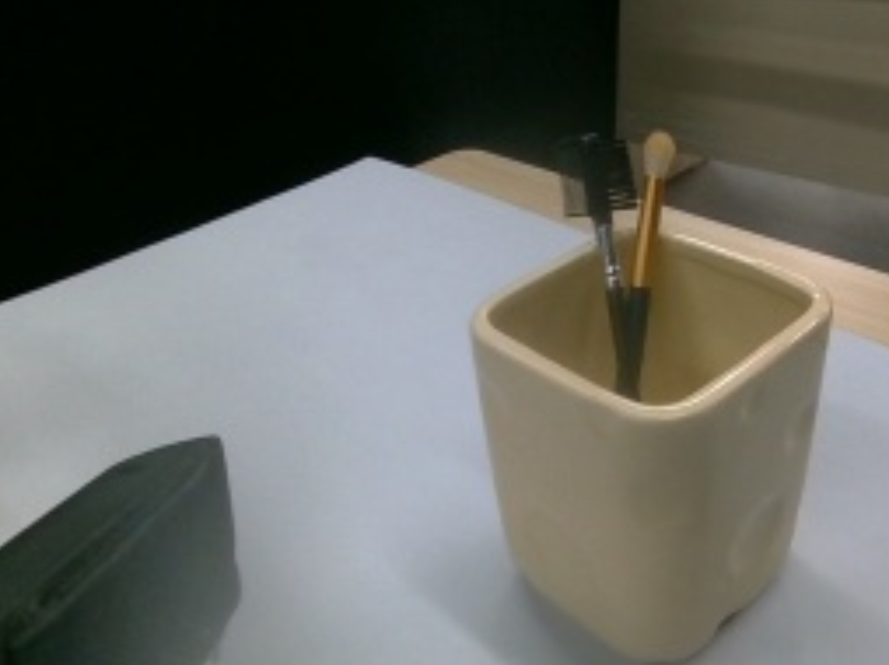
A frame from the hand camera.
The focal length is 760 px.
- Width across the tan cup at column 649, row 488, please.
- The tan cup at column 649, row 488 measures 10 centimeters across.
